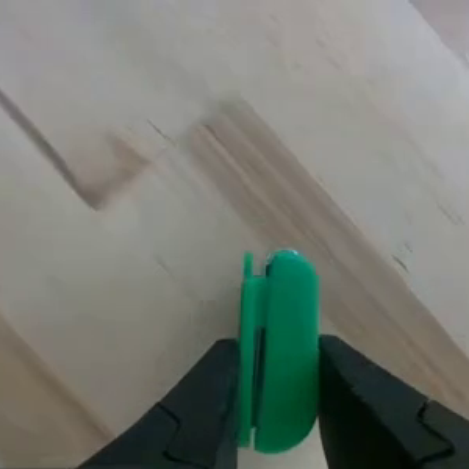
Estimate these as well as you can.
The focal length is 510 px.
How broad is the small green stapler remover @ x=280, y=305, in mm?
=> 16 mm or so.
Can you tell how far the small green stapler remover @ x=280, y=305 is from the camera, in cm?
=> I'd estimate 10.1 cm.
